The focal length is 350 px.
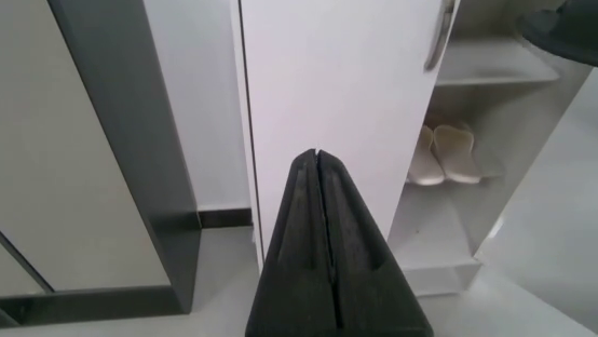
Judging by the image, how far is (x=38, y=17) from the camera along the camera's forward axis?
1.125 ft

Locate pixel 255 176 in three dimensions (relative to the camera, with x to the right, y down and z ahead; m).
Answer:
(-0.063, 0.012, 0.506)

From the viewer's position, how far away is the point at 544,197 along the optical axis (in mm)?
568

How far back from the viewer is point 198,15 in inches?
23.40

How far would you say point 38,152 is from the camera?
0.444 m

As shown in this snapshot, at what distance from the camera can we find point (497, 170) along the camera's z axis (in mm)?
645

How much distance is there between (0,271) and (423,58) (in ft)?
2.472

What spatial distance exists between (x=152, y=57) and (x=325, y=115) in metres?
0.355

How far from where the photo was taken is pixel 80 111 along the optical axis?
0.412m

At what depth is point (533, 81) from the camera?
20.60 inches

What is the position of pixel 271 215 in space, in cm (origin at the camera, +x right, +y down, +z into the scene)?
(-4.4, 7.5, 56.1)

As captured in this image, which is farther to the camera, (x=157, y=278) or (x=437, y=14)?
(x=157, y=278)

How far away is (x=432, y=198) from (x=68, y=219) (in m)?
0.744

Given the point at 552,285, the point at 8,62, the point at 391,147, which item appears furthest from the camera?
the point at 552,285

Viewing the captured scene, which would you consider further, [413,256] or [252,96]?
[413,256]

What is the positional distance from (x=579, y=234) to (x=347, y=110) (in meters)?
0.430

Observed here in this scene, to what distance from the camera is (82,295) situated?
0.663 meters

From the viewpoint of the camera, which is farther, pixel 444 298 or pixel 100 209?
pixel 444 298

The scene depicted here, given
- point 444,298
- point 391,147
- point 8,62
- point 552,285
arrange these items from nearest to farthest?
1. point 8,62
2. point 391,147
3. point 552,285
4. point 444,298

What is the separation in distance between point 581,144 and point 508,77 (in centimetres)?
13.5

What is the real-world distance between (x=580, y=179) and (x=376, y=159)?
0.985 ft

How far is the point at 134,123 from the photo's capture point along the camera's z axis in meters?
0.520

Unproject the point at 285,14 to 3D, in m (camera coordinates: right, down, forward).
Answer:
(-0.014, -0.157, 0.363)
